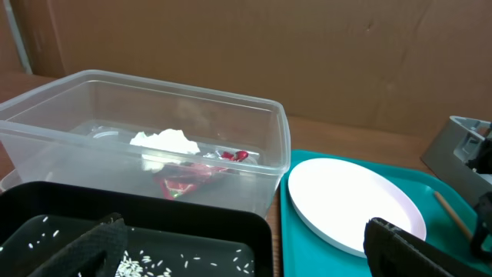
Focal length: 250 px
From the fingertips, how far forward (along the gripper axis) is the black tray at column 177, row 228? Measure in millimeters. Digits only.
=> 133
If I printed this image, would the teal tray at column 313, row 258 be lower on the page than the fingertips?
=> Yep
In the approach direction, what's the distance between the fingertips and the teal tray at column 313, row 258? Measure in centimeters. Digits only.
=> 12.1
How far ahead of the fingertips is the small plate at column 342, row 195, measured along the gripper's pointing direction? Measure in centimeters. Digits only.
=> 23.0
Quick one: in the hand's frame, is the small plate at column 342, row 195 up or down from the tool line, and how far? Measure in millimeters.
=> down 169
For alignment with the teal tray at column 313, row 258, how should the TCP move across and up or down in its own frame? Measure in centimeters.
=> right 7.5 / down 17.1
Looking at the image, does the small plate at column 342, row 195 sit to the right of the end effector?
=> Yep
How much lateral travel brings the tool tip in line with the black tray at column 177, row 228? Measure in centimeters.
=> left 7.7
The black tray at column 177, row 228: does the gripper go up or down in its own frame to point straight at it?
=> down
